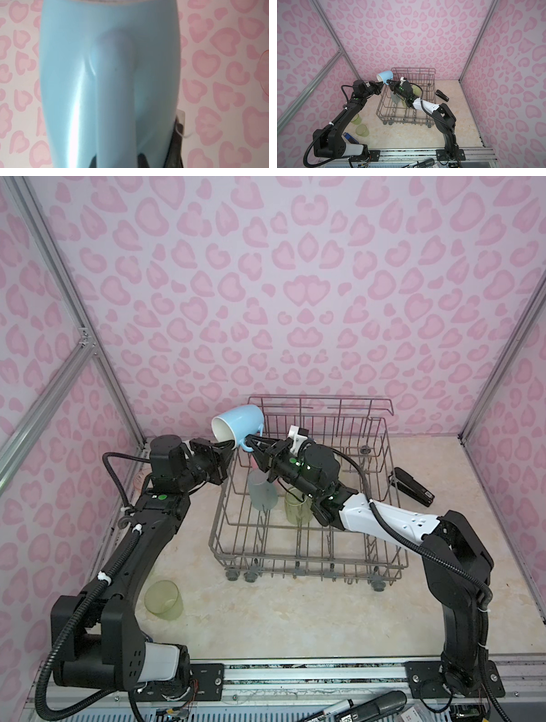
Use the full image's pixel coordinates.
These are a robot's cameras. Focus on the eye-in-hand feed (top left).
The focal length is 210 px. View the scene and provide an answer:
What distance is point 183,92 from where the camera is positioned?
57.6 cm

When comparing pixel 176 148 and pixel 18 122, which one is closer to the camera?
pixel 176 148

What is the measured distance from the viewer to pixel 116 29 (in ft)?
0.246

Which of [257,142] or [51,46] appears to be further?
[257,142]

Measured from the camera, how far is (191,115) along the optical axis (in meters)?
0.572

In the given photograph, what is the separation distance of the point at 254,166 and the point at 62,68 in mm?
598

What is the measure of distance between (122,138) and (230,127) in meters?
0.556

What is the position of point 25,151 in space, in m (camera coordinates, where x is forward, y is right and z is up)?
(0.602, -0.315, -0.179)

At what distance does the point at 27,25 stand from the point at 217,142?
0.625m

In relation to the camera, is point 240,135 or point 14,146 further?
point 14,146

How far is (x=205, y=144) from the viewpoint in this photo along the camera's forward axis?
567mm

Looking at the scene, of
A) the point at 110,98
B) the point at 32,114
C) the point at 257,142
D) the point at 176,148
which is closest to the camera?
the point at 110,98

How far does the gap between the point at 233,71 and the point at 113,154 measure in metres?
0.566

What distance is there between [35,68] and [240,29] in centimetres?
59.5

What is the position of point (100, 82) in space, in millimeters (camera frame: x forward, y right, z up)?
(71, -12, 1)

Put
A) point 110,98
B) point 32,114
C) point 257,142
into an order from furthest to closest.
point 32,114 > point 257,142 > point 110,98

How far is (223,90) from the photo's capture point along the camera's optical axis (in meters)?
0.569

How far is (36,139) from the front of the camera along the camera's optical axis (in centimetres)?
60.1

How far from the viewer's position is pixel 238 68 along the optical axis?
567 mm

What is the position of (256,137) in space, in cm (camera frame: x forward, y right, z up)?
(55.8, 29.3, -11.7)

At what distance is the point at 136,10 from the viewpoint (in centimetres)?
7.6

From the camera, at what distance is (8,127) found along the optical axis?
23.98 inches

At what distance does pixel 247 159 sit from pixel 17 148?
2.011ft
